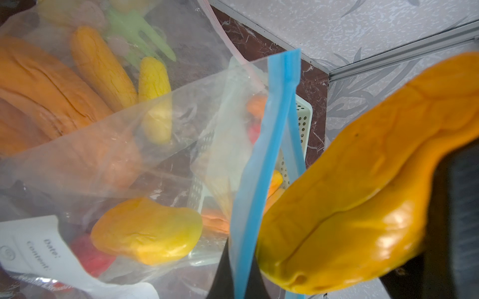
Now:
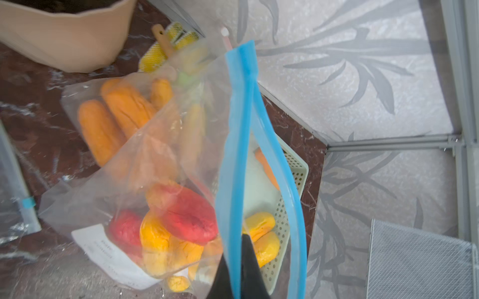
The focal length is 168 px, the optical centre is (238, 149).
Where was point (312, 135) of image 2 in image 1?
[310, 65]
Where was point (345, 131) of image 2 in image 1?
[351, 50]
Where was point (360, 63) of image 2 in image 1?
out of view
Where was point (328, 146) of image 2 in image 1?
[331, 75]
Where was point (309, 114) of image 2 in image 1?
[304, 38]
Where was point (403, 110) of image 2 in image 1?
out of view
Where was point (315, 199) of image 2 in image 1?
[322, 139]
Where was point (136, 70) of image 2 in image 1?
[37, 22]
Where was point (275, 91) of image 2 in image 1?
[256, 14]
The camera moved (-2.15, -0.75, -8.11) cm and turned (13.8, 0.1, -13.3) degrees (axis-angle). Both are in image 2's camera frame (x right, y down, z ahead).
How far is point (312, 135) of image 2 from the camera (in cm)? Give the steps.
Match in image 1: (310, 65)
Lens distortion: small, but non-square pixels can throw off triangulation
Depth ≈ 67.8 cm
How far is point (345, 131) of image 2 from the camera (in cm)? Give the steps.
Match in image 1: (351, 50)
Lens distortion: small, but non-square pixels can throw off triangulation
Depth ≈ 66.6 cm
